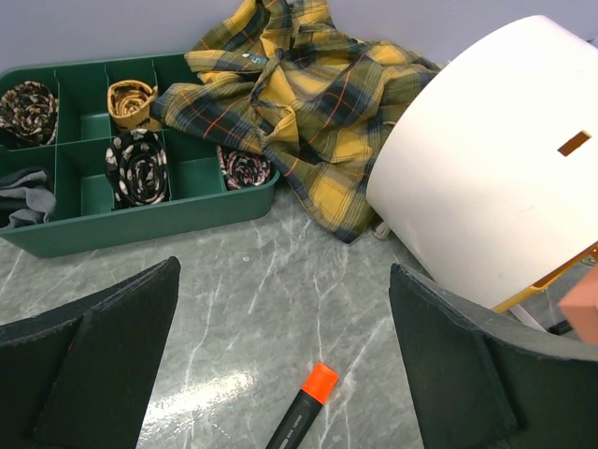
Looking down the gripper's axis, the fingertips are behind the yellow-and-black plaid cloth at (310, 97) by 32 cm.
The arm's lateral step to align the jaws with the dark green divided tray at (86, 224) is 21 cm left.
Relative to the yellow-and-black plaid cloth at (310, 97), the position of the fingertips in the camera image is lower.
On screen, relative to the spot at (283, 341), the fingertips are higher.
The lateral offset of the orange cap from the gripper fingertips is 3 cm right.
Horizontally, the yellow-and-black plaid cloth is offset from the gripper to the right.
